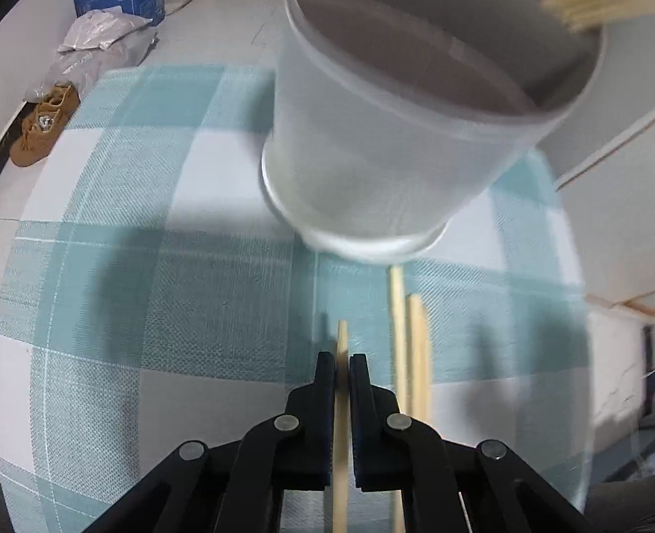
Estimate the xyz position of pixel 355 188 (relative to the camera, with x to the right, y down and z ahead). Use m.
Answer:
(0.010, -0.029, 0.109)

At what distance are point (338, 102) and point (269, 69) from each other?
17.5 centimetres

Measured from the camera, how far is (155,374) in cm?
11.8

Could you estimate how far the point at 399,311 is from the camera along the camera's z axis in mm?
157

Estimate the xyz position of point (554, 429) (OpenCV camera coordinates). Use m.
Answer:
(0.169, 0.118, 0.155)

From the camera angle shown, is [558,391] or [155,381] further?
[558,391]

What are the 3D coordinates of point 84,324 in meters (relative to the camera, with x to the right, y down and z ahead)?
(-0.124, 0.026, 0.115)

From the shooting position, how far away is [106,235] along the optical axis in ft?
0.44

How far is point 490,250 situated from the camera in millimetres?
192

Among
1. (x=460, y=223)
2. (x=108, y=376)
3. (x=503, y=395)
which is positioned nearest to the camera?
(x=108, y=376)

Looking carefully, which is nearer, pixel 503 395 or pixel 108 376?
pixel 108 376

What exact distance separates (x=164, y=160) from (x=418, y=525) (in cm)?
19.9

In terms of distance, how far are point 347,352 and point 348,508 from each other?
8.1 centimetres

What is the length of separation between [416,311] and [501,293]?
7.4cm

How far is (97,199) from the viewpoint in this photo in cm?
13.8

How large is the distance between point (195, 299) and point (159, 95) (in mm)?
160

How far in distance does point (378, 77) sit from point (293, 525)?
0.18 meters

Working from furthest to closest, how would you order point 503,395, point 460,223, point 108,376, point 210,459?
point 460,223 → point 503,395 → point 108,376 → point 210,459

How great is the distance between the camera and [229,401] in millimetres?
123

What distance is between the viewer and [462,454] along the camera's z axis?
6.0 centimetres

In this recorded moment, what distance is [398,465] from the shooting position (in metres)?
0.06

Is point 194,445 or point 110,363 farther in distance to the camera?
point 110,363

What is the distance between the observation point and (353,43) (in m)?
0.08
